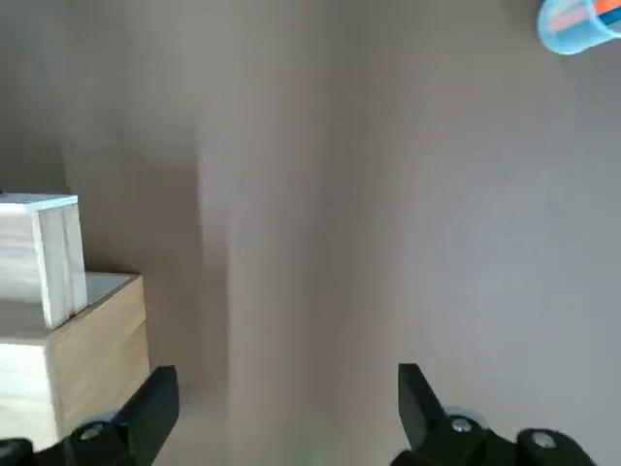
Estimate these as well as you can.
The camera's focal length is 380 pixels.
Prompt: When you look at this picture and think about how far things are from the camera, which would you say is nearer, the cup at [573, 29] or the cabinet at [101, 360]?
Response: Closer: the cup

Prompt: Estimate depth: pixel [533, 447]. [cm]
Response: 8.7 centimeters.

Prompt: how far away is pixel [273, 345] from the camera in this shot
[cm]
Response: I'd estimate 59.8 centimeters.

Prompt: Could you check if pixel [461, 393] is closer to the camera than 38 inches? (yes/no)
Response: Yes.

